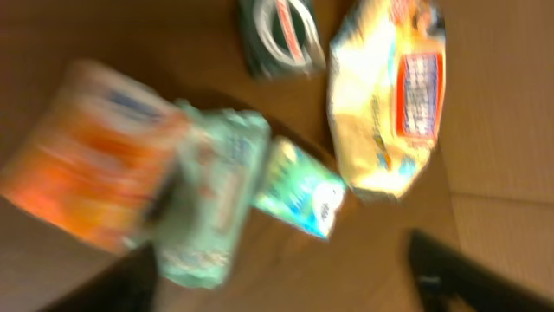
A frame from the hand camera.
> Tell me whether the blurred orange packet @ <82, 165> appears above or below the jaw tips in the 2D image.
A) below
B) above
B
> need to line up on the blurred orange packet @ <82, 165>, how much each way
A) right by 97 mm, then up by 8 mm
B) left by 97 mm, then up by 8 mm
B
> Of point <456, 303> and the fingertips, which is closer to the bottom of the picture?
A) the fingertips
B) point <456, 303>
B
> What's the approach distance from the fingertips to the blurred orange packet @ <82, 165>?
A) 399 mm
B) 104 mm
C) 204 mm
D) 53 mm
D
